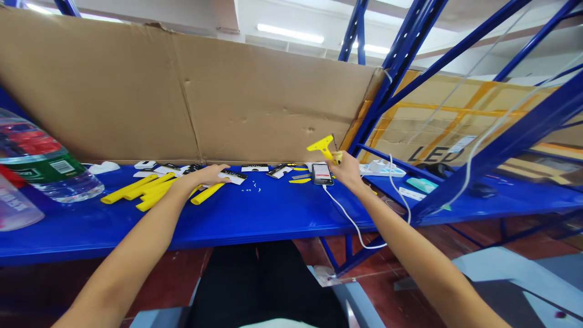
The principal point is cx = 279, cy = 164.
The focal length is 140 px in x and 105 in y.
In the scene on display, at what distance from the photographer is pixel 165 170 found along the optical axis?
1.721 feet

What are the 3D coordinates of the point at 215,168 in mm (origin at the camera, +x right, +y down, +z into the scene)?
(-206, 17, 459)

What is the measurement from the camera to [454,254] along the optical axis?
1229 mm

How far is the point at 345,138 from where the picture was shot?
2.130 feet

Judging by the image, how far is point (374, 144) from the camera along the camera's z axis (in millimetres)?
696

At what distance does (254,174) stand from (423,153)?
0.967 metres

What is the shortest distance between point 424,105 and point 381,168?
1.222ft

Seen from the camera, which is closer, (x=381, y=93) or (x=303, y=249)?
(x=381, y=93)

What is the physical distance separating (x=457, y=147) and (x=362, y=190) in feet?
3.142

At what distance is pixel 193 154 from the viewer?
0.615m

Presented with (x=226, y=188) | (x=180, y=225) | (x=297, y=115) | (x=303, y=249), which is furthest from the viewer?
(x=303, y=249)

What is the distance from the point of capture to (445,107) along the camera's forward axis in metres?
0.620

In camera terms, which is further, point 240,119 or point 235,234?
point 240,119

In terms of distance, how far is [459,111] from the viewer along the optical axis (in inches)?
25.30

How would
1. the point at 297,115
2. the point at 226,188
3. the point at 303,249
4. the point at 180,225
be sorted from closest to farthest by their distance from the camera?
the point at 180,225
the point at 226,188
the point at 297,115
the point at 303,249

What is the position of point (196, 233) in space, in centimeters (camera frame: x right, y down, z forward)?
(-21.6, 23.7, 37.1)

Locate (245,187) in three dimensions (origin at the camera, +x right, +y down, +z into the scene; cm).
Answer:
(-11.9, 10.5, 50.3)

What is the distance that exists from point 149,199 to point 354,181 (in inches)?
21.84

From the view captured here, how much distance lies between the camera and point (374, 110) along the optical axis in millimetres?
554

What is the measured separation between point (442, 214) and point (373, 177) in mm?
269

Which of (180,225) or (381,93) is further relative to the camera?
(381,93)

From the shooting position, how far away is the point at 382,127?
63.5 centimetres

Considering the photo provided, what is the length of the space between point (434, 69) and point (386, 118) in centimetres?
23.1
